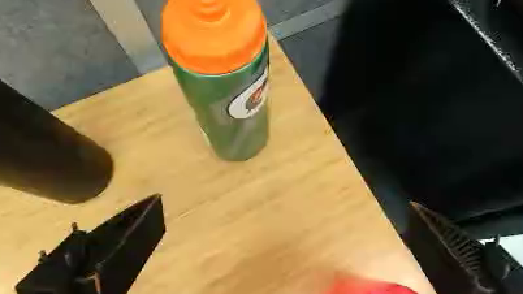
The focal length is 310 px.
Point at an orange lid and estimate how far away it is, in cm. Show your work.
Location: (212, 17)
Edge pixels: (161, 27), (264, 27)
Size in pixels = 264 − 161 = 103 px
Physical size ≈ 6.5 cm
Depth = focal length × physical size ÷ size in pixels = 310 × 6.5 ÷ 103 = 19.6 cm
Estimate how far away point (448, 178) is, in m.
0.494
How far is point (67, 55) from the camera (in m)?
0.366
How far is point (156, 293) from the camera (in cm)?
31.6
